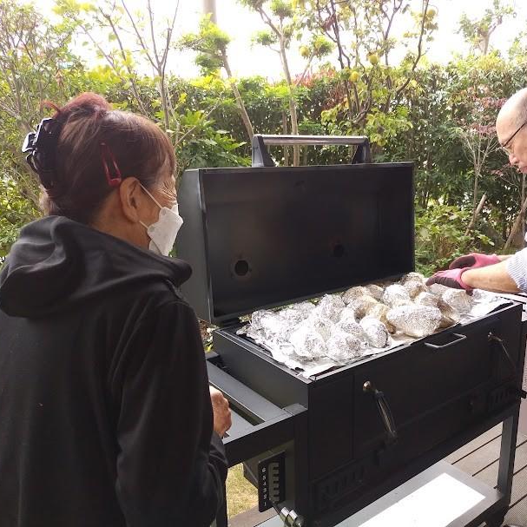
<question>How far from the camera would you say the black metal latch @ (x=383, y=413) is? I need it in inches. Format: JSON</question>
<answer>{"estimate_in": 56.8}</answer>
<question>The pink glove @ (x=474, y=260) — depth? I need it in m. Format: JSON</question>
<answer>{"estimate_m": 2.120}</answer>
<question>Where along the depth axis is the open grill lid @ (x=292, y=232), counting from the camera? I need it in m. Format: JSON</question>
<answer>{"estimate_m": 1.936}</answer>
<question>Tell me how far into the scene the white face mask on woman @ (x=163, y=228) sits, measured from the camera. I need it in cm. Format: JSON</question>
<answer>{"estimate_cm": 126.0}</answer>
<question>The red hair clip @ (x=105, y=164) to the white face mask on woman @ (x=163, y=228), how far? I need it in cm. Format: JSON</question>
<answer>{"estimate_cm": 20.3}</answer>
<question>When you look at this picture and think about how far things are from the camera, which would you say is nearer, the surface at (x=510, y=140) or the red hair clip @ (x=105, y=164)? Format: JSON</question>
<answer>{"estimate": "red hair clip @ (x=105, y=164)"}</answer>
